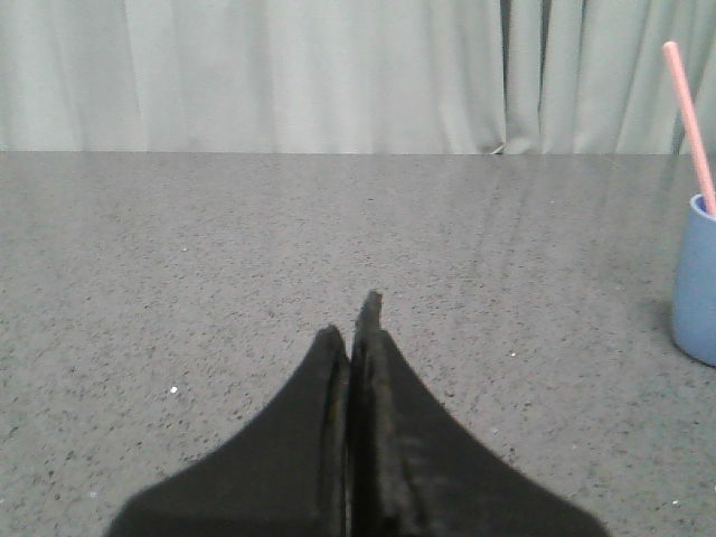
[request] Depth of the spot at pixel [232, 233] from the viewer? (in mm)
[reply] Around 554mm
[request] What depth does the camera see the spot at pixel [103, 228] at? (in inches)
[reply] Around 21.8in
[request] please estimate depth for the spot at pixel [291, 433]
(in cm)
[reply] Around 7.6cm
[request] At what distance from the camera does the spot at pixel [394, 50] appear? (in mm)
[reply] Around 759mm
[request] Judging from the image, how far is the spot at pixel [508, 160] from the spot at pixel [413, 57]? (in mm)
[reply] Around 203mm
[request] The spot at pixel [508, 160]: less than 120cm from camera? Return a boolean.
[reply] True
